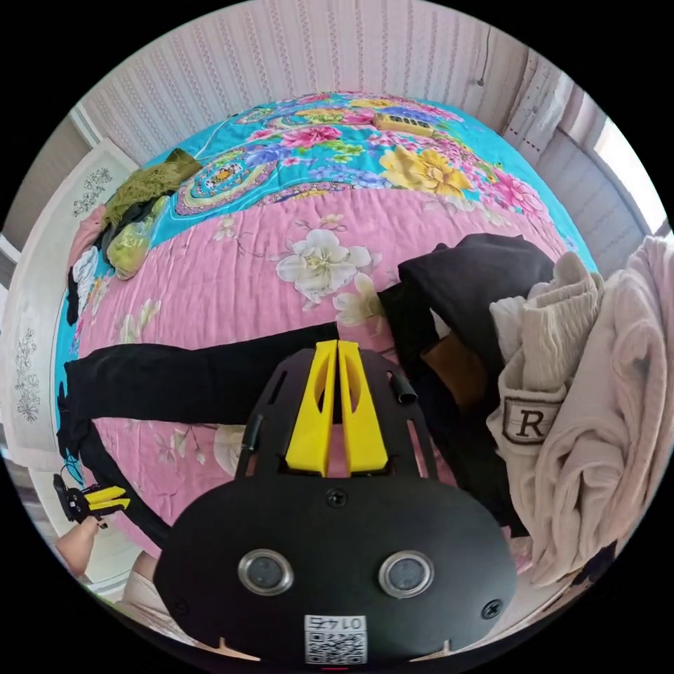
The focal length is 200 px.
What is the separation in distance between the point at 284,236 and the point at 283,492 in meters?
0.401

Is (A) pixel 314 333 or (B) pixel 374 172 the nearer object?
(A) pixel 314 333

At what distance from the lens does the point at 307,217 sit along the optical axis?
0.358 m

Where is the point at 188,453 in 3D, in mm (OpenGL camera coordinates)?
(-282, -213, -286)

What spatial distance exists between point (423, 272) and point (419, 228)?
0.179 meters

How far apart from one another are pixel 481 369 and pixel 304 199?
46.9 cm

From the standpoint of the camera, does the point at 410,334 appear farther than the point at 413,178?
No

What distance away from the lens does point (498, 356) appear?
0.168 m

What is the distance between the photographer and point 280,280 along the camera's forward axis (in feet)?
1.062

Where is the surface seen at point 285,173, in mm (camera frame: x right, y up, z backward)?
(-132, 465, -408)

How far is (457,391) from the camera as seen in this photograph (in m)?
0.205

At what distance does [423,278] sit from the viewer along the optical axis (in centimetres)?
22.6

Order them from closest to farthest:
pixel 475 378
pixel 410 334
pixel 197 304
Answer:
pixel 475 378, pixel 410 334, pixel 197 304

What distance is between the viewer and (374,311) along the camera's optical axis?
11.70 inches

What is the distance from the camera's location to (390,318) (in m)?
0.273

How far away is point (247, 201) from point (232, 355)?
395 mm

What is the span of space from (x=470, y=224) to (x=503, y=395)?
411 mm

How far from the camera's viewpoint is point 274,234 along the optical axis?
1.156 ft

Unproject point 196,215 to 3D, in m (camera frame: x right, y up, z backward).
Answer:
(-0.380, 0.357, -0.398)

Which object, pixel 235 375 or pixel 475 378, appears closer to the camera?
pixel 475 378

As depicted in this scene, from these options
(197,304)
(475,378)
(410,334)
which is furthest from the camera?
(197,304)

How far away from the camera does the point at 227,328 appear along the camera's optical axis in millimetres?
315

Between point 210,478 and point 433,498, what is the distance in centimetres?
39.9
